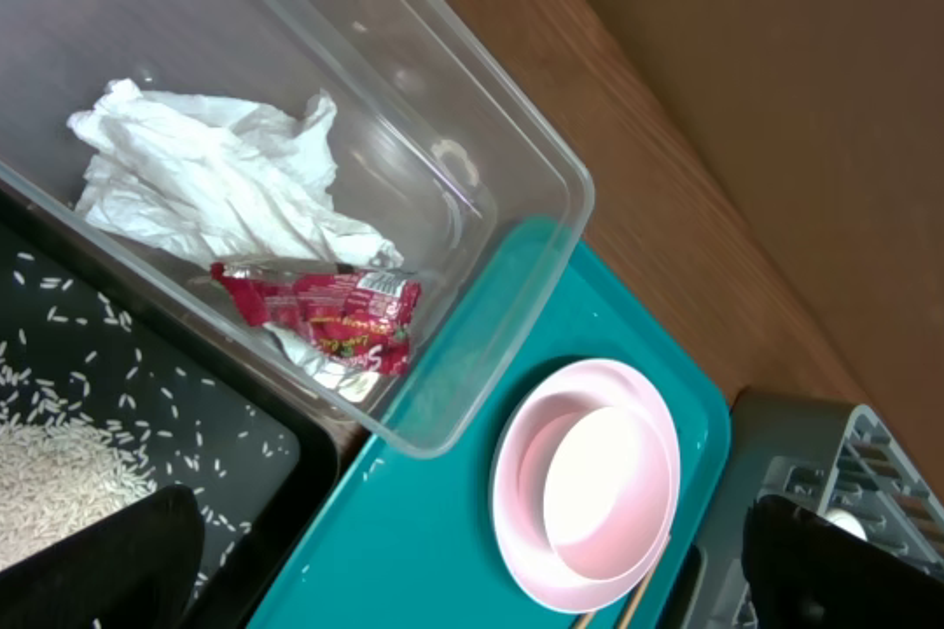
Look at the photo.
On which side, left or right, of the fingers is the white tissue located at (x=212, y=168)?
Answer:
My answer: left.
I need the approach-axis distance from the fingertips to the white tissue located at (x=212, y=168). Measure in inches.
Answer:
8.0 inches along the approach axis.
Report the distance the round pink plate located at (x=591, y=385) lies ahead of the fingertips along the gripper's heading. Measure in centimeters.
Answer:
Close to 29.7 centimeters.
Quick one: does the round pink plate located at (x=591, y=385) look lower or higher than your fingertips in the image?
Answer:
In the image, the round pink plate located at (x=591, y=385) appears higher than the fingertips.
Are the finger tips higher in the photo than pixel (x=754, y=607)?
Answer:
Yes.
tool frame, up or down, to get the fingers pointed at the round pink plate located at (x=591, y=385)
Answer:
Shift down.
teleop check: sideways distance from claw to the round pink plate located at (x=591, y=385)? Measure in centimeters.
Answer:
8.8 centimeters right, more or less.
